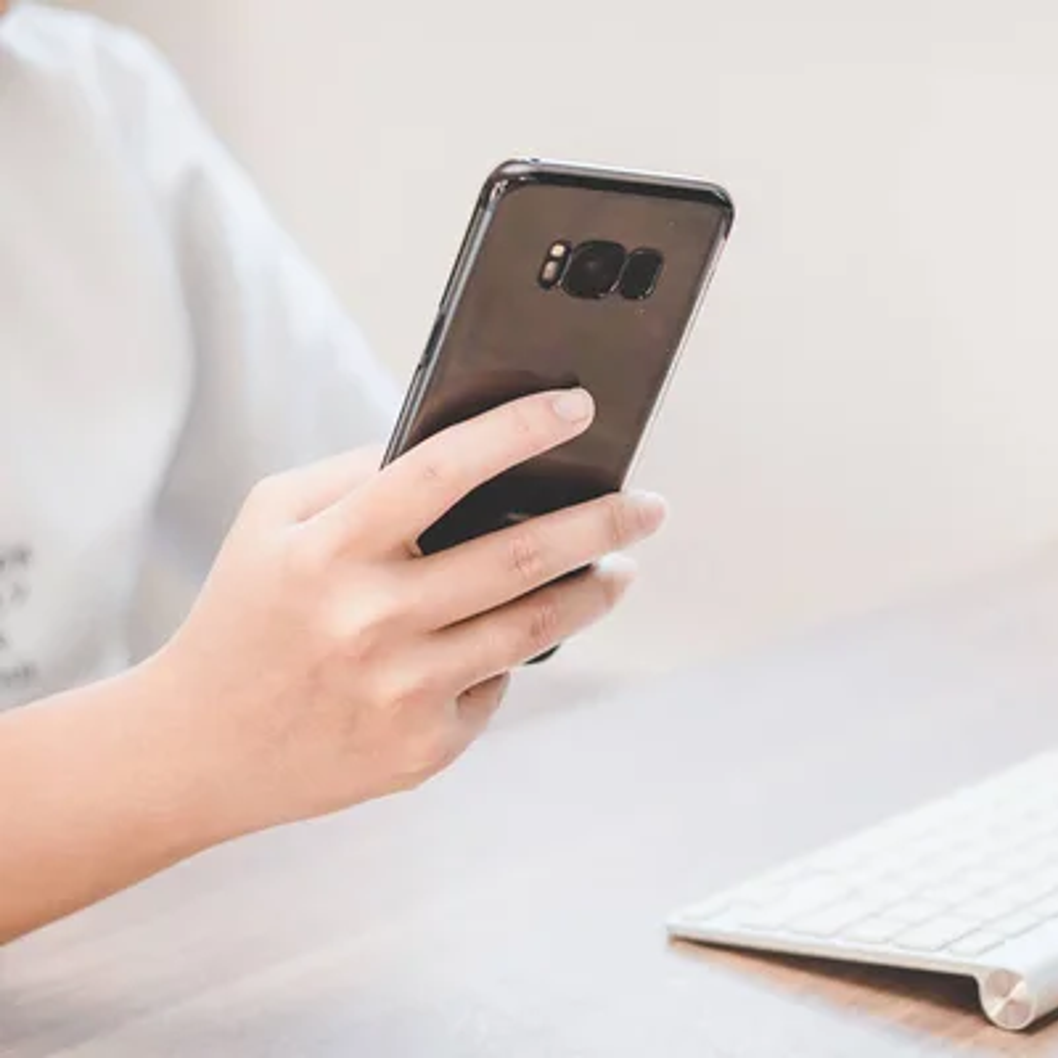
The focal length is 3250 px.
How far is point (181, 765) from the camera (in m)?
1.033
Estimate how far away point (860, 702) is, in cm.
132.7
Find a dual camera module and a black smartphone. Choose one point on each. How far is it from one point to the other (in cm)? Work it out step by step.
Dual camera module: pixel (601, 271), depth ≈ 96.4 cm
Black smartphone: pixel (564, 324), depth ≈ 96.5 cm
Offset across the image ≈ 1.9 cm
Depth offset = 96.5 − 96.4 = 0.1 cm
Straight-line distance = √(offset across the image² + depth offset²) = √(1.9² + 0.1²) = 1.9 cm
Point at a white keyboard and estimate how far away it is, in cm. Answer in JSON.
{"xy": [1006, 876], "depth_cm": 106.6}
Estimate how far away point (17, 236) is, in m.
1.427
